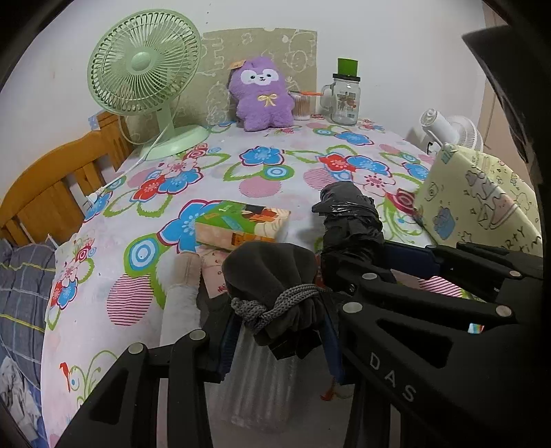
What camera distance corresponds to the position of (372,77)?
0.500 m

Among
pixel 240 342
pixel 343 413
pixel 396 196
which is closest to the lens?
pixel 343 413

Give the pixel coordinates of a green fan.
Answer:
[145, 69]

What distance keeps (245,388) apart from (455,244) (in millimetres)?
221

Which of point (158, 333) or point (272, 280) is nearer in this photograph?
point (272, 280)

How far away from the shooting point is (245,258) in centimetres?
10.1

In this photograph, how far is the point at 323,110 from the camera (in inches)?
19.38

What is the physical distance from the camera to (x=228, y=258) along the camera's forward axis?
0.102 m

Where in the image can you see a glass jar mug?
(344, 100)

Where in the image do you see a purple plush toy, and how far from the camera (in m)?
(262, 93), 0.392 m

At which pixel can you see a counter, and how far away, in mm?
[276, 193], 252 mm

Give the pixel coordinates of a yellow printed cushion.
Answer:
(479,193)

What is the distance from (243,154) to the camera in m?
0.341

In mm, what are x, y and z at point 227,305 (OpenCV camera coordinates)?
(-25, 31, 98)

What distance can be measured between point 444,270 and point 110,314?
10.28 inches

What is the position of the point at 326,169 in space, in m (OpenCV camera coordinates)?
(0.071, -0.105, 0.294)

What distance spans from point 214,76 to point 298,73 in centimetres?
23.6

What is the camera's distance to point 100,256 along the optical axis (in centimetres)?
18.8

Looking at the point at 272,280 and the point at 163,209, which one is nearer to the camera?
the point at 272,280

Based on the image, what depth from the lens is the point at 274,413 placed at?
99 millimetres

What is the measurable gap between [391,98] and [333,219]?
0.756m

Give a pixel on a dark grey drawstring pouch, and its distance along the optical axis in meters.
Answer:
(272,272), 0.102 meters

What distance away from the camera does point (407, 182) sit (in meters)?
0.277
